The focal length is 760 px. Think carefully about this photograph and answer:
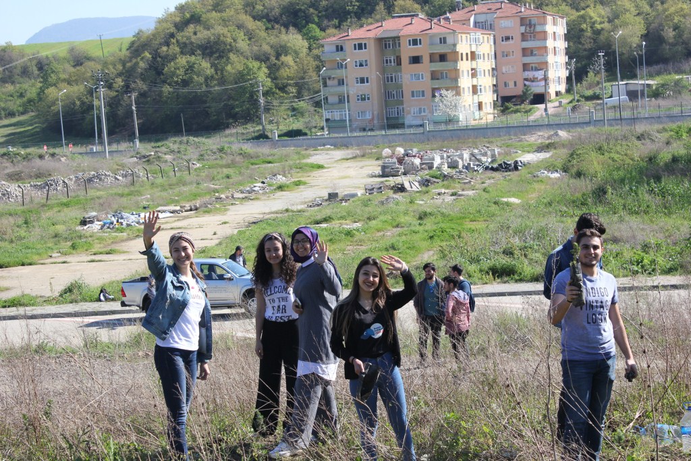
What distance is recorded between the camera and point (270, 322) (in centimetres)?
621

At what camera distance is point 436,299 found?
966cm

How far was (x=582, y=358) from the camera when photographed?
5.05 meters

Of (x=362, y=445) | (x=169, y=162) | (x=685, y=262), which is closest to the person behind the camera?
(x=362, y=445)

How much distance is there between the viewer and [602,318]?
5.09 meters

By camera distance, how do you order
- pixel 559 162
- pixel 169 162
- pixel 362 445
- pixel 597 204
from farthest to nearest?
pixel 169 162
pixel 559 162
pixel 597 204
pixel 362 445

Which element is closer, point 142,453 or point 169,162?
point 142,453

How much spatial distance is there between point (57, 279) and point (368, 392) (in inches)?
770

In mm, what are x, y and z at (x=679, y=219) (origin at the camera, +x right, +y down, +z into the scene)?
(9344, -302, 21328)

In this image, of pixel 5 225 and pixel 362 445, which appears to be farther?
pixel 5 225

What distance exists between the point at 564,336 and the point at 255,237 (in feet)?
70.1

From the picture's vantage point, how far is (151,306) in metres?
5.55

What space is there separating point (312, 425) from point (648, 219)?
60.8 ft

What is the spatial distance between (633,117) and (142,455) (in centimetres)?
6247

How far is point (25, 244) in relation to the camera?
29.3 m

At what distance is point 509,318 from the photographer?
33.1 feet

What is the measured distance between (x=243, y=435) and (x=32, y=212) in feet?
115

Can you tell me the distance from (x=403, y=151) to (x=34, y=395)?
187 feet

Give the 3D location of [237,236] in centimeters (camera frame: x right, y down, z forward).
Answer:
(-380, 21, 2675)

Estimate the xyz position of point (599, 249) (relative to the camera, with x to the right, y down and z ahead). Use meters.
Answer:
(1.73, 0.13, 5.19)

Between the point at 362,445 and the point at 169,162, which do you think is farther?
the point at 169,162

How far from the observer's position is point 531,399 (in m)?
5.80

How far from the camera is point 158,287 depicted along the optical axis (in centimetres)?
561
